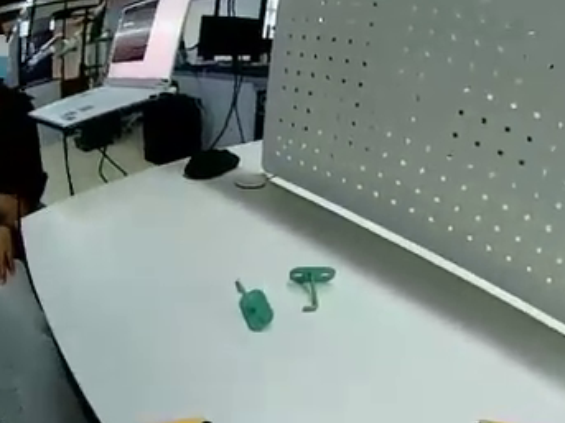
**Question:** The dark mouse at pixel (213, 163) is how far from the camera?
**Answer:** Looks like 58.4 centimeters.

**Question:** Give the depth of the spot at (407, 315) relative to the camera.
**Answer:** 30.2 centimeters.

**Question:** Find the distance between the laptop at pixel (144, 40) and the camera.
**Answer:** I'd say 72.8 centimeters.

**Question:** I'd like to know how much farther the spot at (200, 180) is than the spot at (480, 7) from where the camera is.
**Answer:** The spot at (200, 180) sits 29.3 centimeters further back.

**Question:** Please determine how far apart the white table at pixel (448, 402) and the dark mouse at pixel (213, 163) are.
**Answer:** Roughly 49.7 centimeters.

